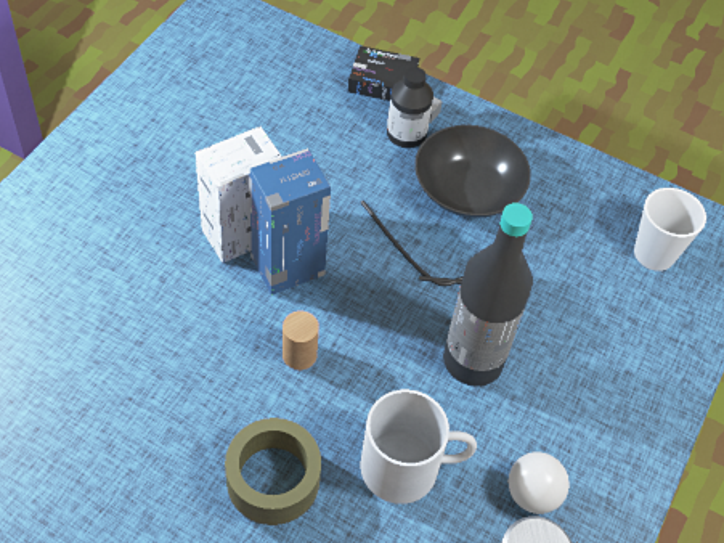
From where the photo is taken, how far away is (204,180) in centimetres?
131.2

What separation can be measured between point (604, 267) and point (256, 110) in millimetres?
542

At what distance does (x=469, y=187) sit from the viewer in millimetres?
1497

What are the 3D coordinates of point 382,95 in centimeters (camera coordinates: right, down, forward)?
(3.1, -26.0, 157.5)

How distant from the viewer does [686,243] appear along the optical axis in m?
1.382

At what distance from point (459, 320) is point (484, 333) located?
3.4 centimetres

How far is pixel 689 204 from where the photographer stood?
1.406 metres

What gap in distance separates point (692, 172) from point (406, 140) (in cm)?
139.6

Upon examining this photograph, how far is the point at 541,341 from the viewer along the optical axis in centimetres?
137.3

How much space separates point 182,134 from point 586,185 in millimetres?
579

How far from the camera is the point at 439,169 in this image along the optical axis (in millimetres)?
1504

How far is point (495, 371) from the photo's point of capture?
1311 millimetres

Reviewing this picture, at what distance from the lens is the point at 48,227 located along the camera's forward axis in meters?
1.417

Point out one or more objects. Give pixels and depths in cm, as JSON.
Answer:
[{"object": "bottle", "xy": [410, 110], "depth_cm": 146.7}, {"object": "mug", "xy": [408, 439], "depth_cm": 128.2}, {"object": "box", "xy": [230, 190], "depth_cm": 128.8}, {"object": "bowl", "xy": [472, 171], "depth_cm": 151.4}]

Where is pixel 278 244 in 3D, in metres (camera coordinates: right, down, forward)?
(-0.101, -0.032, 1.295)
